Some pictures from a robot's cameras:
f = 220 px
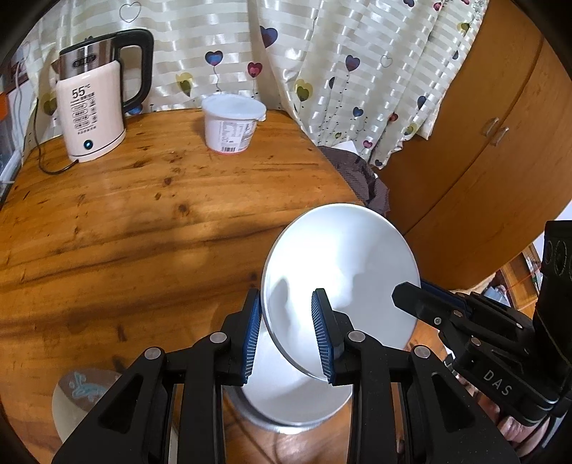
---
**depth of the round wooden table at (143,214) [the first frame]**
The depth is 10.2 inches.

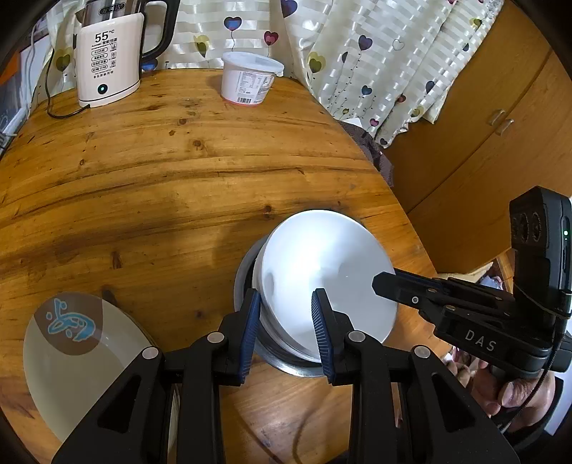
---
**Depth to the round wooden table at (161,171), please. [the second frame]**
The camera is 8.9 inches from the round wooden table at (161,171).

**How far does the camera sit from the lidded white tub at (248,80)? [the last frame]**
It's 12.0 inches away.

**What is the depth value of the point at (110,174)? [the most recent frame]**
Somewhere near 7.8 inches.

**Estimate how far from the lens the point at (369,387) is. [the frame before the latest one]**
The depth is 2.0 inches.

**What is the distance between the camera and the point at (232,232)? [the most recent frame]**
It's about 8.7 inches away.

